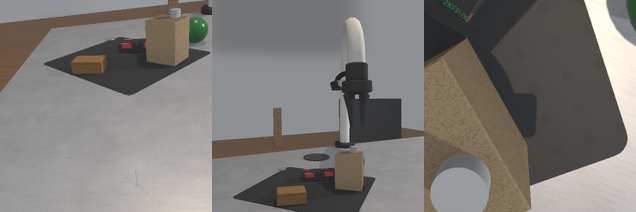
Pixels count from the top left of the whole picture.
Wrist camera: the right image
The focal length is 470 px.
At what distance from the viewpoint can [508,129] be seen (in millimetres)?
217

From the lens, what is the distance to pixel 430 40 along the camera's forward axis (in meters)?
0.241

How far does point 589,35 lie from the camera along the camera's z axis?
242 mm

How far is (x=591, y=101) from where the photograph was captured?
250 millimetres

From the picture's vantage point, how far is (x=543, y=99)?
0.249 metres

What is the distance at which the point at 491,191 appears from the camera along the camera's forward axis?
170 millimetres

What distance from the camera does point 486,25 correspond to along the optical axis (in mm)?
240

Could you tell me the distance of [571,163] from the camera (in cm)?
25.7
